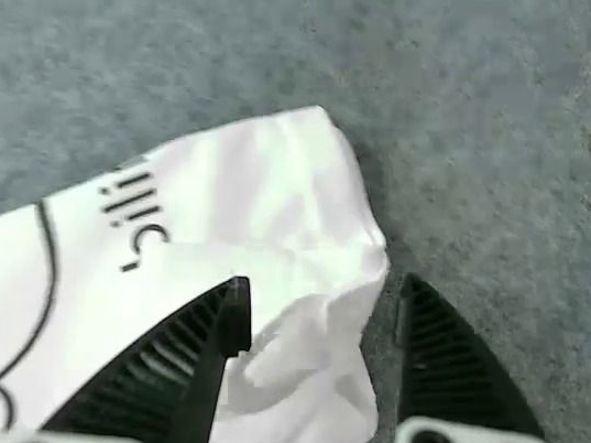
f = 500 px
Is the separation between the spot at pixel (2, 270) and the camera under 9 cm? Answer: No
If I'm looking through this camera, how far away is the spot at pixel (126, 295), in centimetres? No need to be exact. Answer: About 17 cm
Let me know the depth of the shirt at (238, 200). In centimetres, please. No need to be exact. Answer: About 17 cm
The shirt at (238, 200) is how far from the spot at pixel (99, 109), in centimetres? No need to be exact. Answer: About 7 cm
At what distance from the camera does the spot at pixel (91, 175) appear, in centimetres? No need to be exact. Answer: About 19 cm
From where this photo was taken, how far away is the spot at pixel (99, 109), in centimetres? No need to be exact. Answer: About 19 cm
